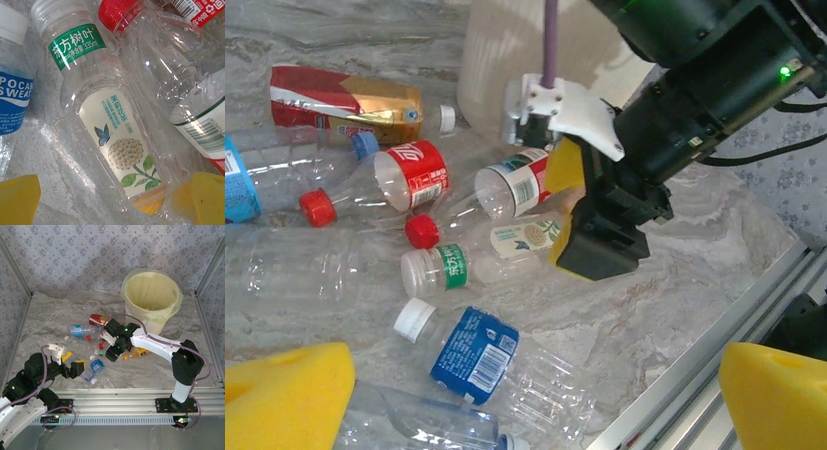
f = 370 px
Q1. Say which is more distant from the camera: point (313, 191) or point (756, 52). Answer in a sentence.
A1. I'd go with point (313, 191).

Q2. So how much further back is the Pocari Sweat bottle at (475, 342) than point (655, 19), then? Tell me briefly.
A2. Roughly 91 mm.

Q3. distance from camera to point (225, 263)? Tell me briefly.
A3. Maybe 291 mm.

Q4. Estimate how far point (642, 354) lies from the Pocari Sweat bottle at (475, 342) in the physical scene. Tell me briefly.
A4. Looks like 205 mm.

